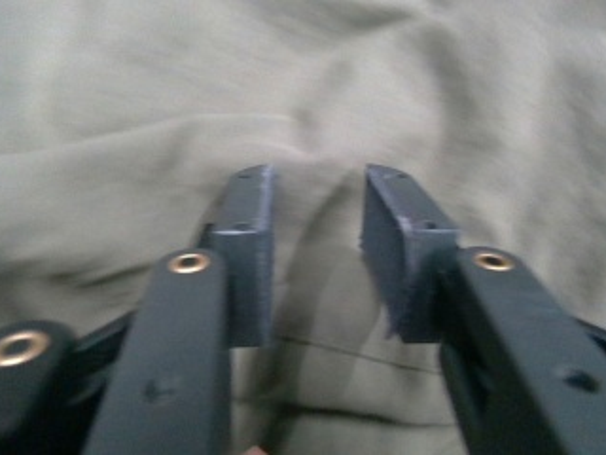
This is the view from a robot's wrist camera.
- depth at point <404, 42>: 16.5 cm
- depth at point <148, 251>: 11.9 cm
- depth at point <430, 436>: 12.8 cm
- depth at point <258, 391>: 11.9 cm
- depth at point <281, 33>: 15.5 cm
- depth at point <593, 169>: 17.1 cm
